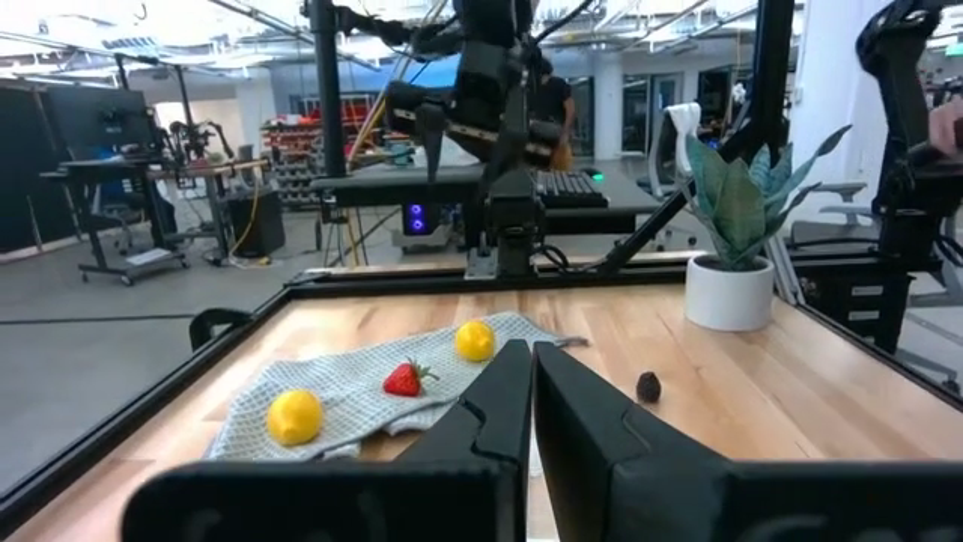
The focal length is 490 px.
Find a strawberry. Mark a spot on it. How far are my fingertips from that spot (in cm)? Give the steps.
Where the fingertips would meet: at (531, 360), depth ≈ 11.0 cm
Strawberry: at (402, 383), depth ≈ 46.9 cm
Forward = object depth − fingertip depth = 46.9 − 11.0 = 35.9 cm
Right of the fingertips ≈ -9.0 cm
Down from the fingertips ≈ 8.4 cm
Straight-line distance = √(forward² + right² + down²) = √(35.9² + (-9.0)² + 8.4²) = 38.0 cm
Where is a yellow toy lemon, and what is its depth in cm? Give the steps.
Position in the image: (295, 416)
Edges: (267, 417), (322, 417)
Apparent size = 322 − 267 = 55 px
Actual size ≈ 4.5 cm
Depth = focal length × actual size / apparent size = 490 × 4.5 / 55 = 40.1 cm
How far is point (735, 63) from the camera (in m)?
4.258
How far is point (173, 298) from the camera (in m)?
3.182
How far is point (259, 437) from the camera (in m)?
0.405
